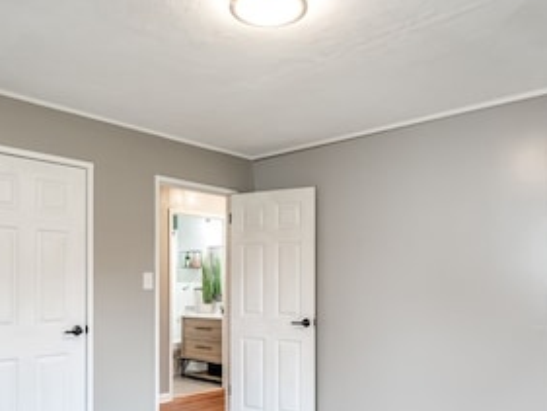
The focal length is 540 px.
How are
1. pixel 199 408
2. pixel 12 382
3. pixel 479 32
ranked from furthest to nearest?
pixel 199 408
pixel 12 382
pixel 479 32

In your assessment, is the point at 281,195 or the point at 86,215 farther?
the point at 281,195

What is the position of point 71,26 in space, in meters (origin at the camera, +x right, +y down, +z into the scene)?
(-0.94, -0.81, 2.58)

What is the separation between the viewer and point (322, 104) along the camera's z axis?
12.0ft

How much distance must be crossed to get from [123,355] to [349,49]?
8.53ft

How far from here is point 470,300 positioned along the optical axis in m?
3.58

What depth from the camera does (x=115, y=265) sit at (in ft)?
12.7

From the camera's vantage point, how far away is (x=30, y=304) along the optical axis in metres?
3.36

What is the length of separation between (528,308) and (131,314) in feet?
8.97

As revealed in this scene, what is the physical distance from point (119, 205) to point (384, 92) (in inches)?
78.7

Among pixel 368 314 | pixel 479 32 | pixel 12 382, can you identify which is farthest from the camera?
pixel 368 314

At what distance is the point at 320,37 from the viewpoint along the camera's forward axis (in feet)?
8.90

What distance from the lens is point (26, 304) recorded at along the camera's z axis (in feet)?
10.9

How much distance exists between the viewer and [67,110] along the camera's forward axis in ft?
12.1

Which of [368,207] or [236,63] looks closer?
[236,63]

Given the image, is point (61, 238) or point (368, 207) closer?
point (61, 238)

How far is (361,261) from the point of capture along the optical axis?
420 centimetres

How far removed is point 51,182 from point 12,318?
0.92 metres

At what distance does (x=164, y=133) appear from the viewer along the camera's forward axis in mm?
4277

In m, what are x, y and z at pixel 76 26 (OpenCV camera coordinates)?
(-0.91, -0.81, 2.58)

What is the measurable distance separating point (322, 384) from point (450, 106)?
2.34 meters

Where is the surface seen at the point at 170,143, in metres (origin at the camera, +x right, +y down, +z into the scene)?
(-0.83, -0.47, 4.37)

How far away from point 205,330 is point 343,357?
2.89 m
